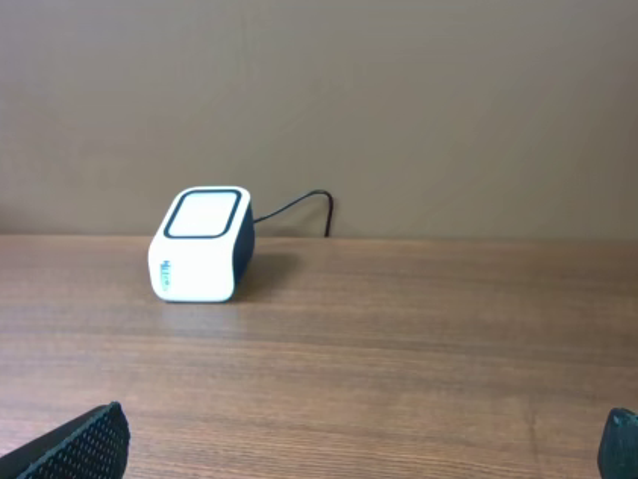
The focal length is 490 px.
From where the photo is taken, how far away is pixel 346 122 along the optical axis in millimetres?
584

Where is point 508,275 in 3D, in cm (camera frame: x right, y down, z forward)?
(20.5, 3.8, 51.4)

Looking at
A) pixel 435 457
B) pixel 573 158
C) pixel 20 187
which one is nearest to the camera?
pixel 435 457

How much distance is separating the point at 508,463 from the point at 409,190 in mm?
365

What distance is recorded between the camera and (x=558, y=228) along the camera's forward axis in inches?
22.76

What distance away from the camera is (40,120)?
2.220 feet

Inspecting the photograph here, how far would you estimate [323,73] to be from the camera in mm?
566

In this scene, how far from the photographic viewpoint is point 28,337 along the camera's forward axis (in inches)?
19.28

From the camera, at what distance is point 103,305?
0.54 metres

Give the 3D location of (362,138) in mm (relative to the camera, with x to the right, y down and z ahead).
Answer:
(54, -120, 587)

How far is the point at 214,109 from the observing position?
2.022 ft

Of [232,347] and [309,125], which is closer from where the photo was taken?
[232,347]

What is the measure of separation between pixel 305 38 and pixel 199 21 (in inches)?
4.88

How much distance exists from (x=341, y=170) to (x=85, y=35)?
13.51 inches

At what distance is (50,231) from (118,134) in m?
0.20

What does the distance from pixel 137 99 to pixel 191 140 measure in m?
0.08

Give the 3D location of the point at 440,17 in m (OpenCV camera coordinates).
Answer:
(0.129, -0.235, 0.513)

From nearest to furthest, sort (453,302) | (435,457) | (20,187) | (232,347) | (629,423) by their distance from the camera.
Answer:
(629,423)
(435,457)
(232,347)
(453,302)
(20,187)

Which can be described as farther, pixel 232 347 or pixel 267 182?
pixel 267 182

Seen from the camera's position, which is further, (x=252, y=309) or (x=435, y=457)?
(x=252, y=309)

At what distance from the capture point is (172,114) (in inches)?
24.84

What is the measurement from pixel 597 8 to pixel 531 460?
1.439ft

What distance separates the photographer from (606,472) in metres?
0.09
